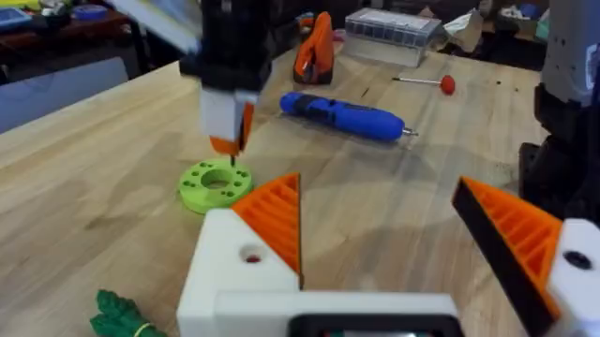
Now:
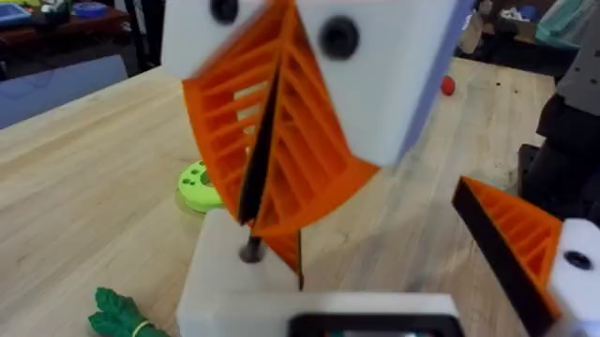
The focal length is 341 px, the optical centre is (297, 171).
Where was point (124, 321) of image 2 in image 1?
[125, 323]
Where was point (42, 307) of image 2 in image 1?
[44, 310]
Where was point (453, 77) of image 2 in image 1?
[453, 76]
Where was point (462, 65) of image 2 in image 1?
[462, 63]
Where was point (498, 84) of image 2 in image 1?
[498, 83]
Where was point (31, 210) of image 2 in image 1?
[33, 213]
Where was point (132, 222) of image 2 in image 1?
[133, 224]
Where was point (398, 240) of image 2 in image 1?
[399, 240]
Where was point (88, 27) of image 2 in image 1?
[89, 30]
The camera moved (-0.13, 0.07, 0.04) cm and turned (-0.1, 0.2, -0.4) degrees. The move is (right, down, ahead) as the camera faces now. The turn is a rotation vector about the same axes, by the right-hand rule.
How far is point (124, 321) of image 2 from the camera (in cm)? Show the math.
In image 1: (125, 323)
Lens distortion: small
Corrected for the turn = (125, 323) rotated by (0.1, -0.2, 0.4) degrees = (123, 321)
Parallax in x = 123 − 124 = -1 px, too small to triangulate
Estimated depth ≈ 26.6 cm
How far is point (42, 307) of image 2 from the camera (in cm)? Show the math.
In image 1: (44, 310)
Lens distortion: small
Corrected for the turn = (44, 310) rotated by (0.1, -0.2, 0.4) degrees = (41, 308)
Parallax in x = 41 − 42 = -1 px, too small to triangulate
Estimated depth ≈ 29.6 cm
